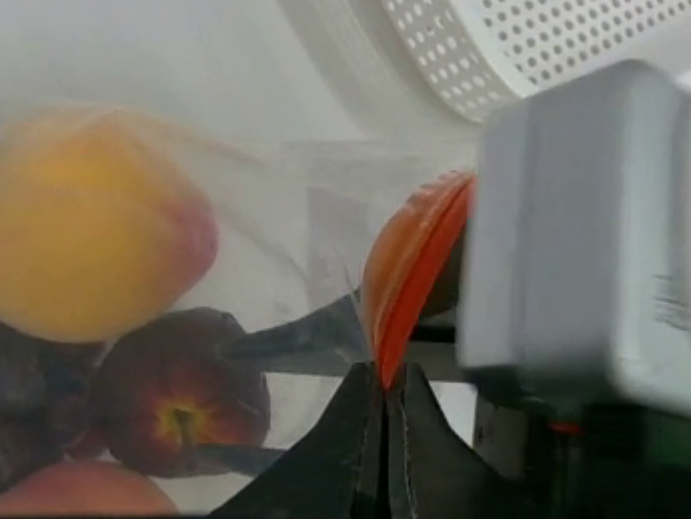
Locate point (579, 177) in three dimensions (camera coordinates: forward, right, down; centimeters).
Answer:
(9.2, 2.8, -1.0)

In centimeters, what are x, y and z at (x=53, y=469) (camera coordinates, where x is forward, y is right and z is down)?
(26.9, -10.0, 7.2)

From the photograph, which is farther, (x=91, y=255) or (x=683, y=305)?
(x=91, y=255)

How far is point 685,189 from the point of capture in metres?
0.085

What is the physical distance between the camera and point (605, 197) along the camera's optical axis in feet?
0.286

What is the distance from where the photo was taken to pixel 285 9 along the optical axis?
1.351ft

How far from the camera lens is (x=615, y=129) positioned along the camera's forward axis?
3.47 inches

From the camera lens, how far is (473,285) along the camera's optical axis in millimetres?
105

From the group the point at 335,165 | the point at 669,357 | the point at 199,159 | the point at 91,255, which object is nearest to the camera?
the point at 669,357

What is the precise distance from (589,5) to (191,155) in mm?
286

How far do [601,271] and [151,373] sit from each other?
0.219 meters

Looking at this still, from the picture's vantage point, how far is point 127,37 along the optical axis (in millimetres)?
374

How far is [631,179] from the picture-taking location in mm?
86

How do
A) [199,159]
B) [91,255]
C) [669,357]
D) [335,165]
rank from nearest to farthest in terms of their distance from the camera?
[669,357]
[91,255]
[199,159]
[335,165]

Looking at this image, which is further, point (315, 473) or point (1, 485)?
point (1, 485)

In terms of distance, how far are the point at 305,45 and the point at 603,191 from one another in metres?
0.345

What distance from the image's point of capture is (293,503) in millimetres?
83

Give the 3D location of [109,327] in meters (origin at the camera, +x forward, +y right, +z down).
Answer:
(0.267, -0.080, 0.023)

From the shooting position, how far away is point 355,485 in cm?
8.8

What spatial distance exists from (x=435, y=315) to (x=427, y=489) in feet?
0.288

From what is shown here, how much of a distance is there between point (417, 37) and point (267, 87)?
83mm

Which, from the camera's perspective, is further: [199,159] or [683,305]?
[199,159]

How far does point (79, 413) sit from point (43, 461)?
2.0 centimetres
